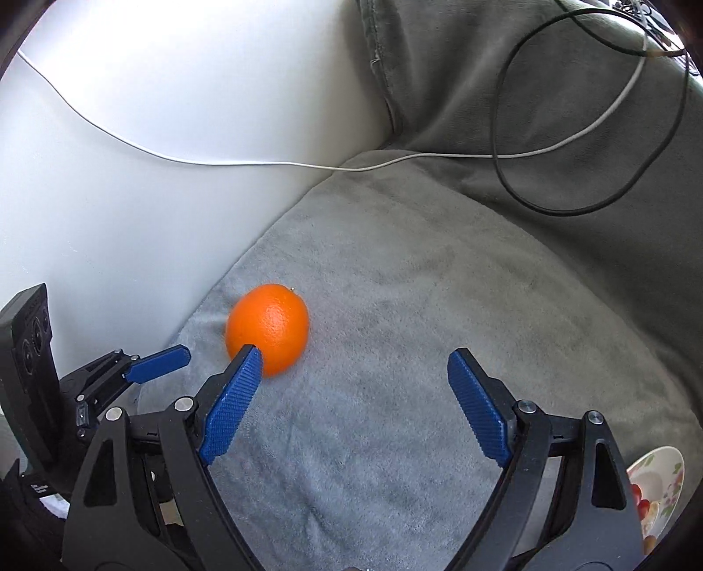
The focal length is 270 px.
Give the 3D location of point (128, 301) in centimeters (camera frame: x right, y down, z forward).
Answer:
(-22.8, 2.5, 20.3)

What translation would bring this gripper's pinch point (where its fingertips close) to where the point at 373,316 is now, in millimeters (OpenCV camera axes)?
(14, -5, 81)

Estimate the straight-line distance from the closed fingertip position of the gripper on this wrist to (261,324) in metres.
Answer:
0.078

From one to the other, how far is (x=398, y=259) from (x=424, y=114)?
150 mm

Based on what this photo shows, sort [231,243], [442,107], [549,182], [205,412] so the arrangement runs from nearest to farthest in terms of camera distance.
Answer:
1. [205,412]
2. [549,182]
3. [442,107]
4. [231,243]

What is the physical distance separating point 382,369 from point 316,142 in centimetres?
22.1

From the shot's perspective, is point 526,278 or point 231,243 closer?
point 526,278

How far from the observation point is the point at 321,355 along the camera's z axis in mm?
210

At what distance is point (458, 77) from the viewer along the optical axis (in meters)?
0.160

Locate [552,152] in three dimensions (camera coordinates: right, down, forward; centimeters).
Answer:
(15.4, -9.6, 15.0)

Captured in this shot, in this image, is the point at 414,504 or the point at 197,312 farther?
the point at 197,312

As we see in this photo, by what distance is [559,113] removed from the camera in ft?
0.388

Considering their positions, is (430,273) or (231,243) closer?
(430,273)

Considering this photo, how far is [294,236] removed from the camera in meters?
0.260

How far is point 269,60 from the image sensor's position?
15.9 cm

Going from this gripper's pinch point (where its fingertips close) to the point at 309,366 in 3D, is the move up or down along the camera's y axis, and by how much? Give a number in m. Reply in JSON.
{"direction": "down", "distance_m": 0.036}

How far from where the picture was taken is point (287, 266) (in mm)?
250

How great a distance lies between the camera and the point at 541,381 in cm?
15.3

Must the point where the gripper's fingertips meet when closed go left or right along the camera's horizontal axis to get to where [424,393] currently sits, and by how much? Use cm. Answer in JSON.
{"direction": "right", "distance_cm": 5.0}

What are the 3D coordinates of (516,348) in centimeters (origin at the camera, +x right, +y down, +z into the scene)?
(12.0, 5.3, 16.9)

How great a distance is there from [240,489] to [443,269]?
267 mm

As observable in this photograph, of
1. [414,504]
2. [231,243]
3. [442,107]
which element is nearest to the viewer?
[414,504]

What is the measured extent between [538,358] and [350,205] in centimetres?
21.5

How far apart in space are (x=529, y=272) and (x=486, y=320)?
5.6cm

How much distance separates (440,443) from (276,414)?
5.15 inches

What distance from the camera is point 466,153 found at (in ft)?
0.748

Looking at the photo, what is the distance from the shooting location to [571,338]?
15.5cm
